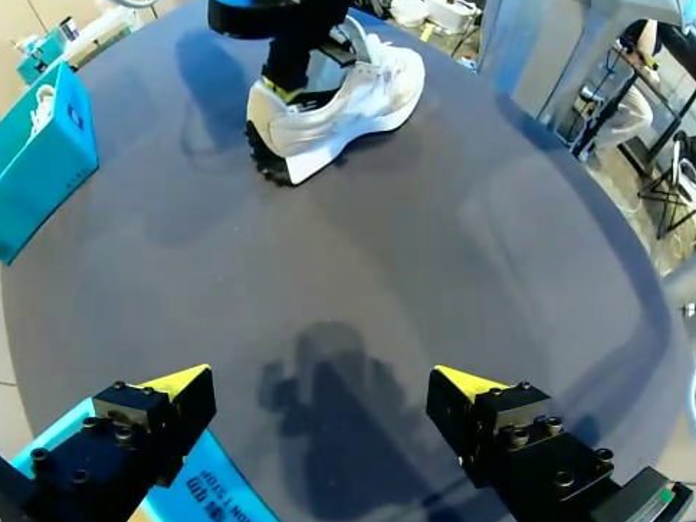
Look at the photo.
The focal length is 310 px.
Is the separation between pixel x=278, y=514 and the camera under 0.093 metres? -> no
Is the separation between pixel x=445, y=193 and the camera under 0.2 metres? -> no
Is the separation between pixel x=168, y=397 and the camera under 0.04 metres? -> no
Is the separation between pixel x=237, y=498 and the camera under 0.5 metres? -> yes
Is the separation between pixel x=114, y=319 and the camera under 0.2 metres? -> no
Is the separation between pixel x=397, y=377 and the camera under 0.2 metres? -> no
Tell me the distance between the camera and pixel x=571, y=266. No need to be exact. -> 0.32 metres
